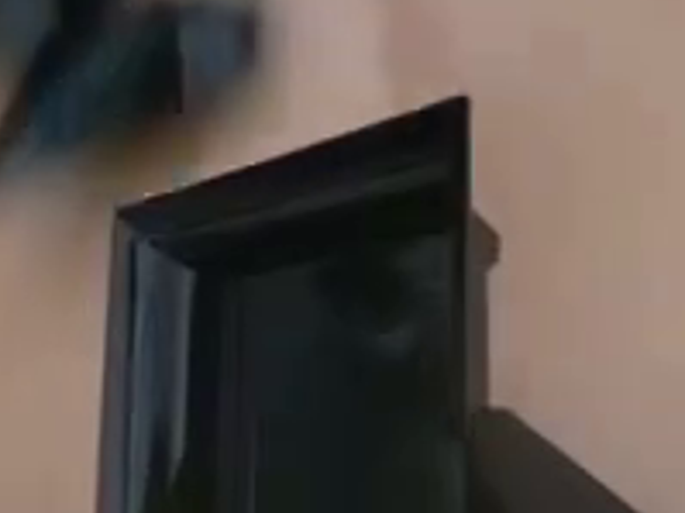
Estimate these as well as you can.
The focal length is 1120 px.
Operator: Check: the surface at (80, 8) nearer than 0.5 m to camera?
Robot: yes
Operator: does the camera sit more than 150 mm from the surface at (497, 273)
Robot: yes
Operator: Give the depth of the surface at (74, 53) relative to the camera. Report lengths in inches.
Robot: The depth is 11.1 in.
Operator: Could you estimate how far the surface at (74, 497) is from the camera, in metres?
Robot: About 0.216 m.
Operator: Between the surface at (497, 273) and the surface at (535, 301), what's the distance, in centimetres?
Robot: Close to 1.1 cm.
